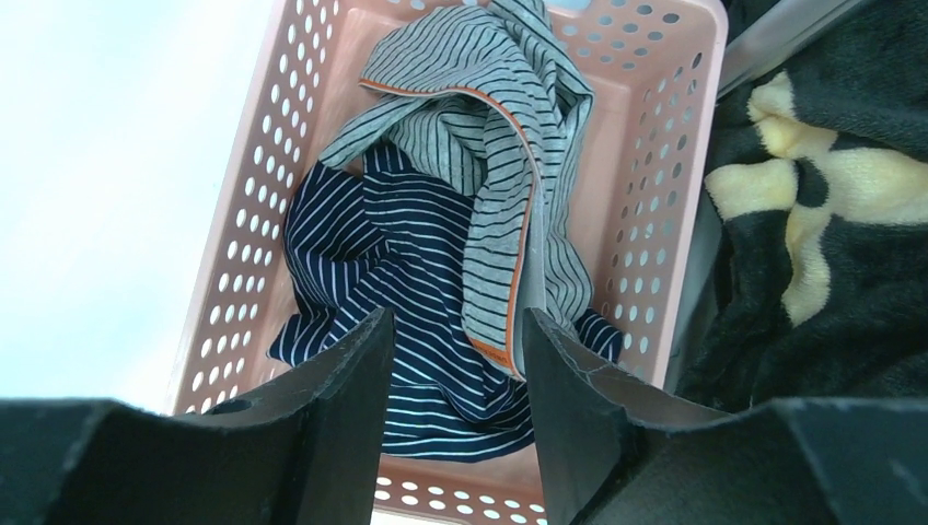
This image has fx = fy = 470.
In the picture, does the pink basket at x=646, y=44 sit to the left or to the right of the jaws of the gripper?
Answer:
right
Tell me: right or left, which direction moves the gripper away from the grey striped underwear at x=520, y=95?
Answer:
left
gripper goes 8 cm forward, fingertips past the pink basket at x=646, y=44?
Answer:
no
